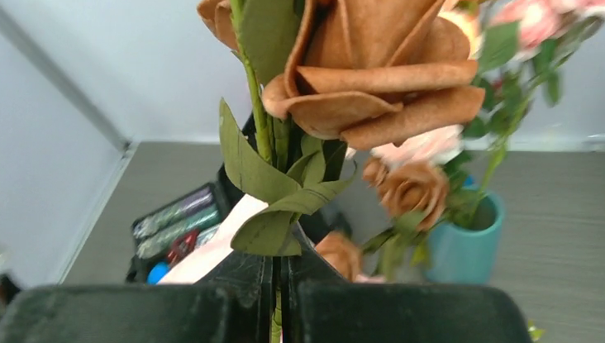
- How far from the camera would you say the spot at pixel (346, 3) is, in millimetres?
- About 72 mm.
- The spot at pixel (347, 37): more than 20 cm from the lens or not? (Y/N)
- N
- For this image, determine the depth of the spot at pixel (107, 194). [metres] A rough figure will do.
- The camera is 0.92 m from the spot at pixel (107, 194).
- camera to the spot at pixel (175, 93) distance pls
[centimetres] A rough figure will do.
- Around 83 cm.
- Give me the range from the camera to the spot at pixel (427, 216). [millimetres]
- I'd estimate 272 mm.
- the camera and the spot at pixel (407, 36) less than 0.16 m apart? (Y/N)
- Y
